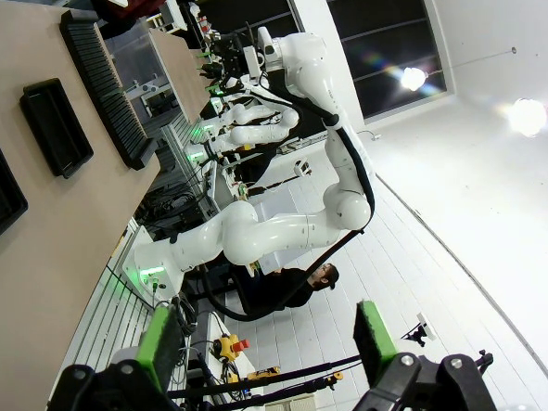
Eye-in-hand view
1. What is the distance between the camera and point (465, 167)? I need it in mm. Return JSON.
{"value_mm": 3183}
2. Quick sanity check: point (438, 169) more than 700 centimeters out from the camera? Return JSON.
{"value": false}
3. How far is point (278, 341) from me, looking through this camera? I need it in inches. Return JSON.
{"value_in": 99.4}
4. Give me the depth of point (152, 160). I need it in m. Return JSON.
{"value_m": 1.052}
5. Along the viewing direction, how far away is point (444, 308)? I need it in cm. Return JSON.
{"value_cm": 209.5}
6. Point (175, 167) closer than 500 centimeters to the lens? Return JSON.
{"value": true}
